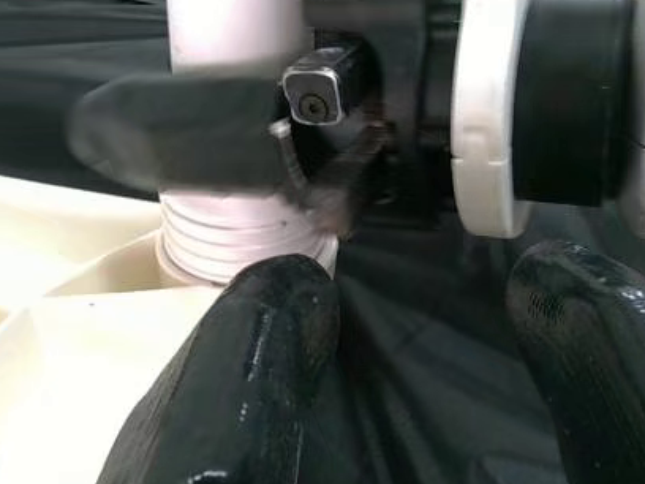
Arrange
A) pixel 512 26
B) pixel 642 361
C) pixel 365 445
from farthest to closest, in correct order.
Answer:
pixel 365 445, pixel 512 26, pixel 642 361

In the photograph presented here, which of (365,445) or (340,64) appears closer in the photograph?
(340,64)

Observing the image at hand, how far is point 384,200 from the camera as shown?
13.7 cm

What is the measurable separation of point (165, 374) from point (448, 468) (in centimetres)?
14.5

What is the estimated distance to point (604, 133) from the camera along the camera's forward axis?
106 mm

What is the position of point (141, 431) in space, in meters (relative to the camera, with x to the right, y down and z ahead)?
(-0.017, 0.018, 0.063)

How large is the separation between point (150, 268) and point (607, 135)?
0.14 metres

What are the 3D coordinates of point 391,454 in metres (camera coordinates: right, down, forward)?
(0.021, 0.065, 0.197)

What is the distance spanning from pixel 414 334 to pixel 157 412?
0.18 metres

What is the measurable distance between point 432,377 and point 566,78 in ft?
0.45

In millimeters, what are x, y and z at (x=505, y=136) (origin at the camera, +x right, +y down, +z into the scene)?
(31, -18, 108)

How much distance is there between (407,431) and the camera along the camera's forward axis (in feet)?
0.67

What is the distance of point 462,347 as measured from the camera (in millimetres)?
234

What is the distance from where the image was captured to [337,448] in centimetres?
19.8

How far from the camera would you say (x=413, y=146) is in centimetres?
12.1

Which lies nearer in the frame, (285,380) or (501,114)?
(285,380)

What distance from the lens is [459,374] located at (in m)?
0.22

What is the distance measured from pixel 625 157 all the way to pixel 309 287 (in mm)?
63

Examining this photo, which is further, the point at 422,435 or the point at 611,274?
the point at 422,435

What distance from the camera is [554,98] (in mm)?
108

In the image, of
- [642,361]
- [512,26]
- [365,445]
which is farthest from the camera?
[365,445]

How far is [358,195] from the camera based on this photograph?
0.13 meters
